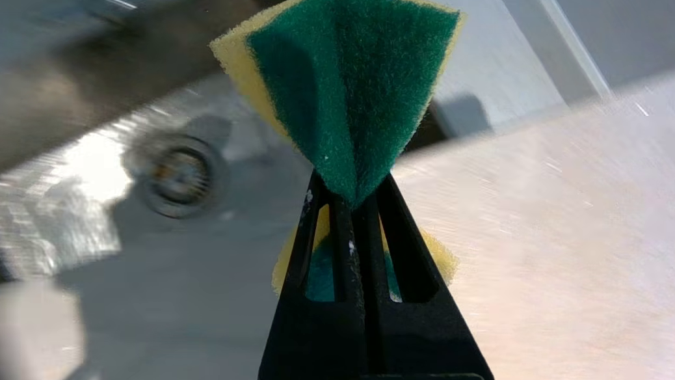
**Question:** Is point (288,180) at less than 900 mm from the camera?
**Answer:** yes

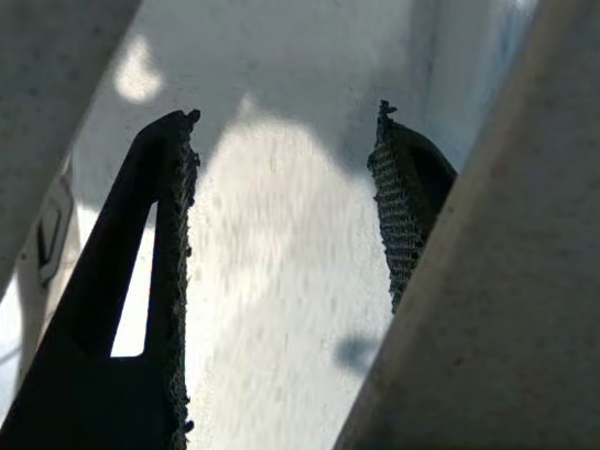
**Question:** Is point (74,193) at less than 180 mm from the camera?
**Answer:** no

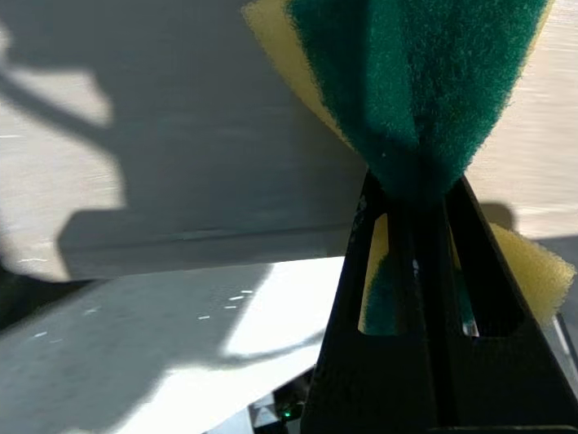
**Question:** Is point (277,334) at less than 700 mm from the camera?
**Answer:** yes

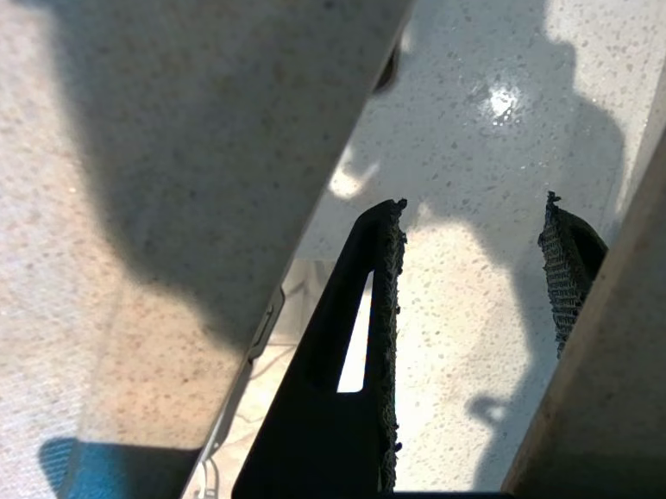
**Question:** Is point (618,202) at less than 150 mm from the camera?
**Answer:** no

